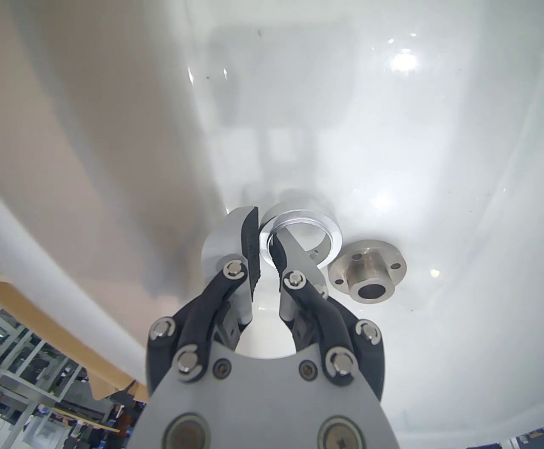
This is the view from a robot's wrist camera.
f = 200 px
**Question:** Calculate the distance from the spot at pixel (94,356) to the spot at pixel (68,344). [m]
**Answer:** Best guess: 0.05m.

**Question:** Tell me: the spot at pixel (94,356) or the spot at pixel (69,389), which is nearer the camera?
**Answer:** The spot at pixel (94,356) is closer.

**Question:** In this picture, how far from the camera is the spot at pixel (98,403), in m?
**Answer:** Somewhere near 2.61m.

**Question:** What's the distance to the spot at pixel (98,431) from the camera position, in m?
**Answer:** Approximately 2.63m.

